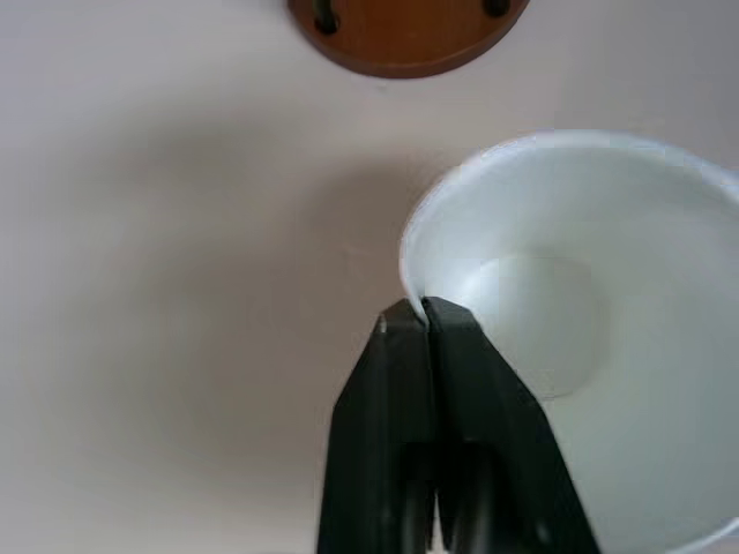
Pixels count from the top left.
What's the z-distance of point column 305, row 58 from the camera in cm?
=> 18.5
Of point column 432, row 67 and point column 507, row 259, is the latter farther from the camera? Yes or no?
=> No
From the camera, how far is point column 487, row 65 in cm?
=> 17.9
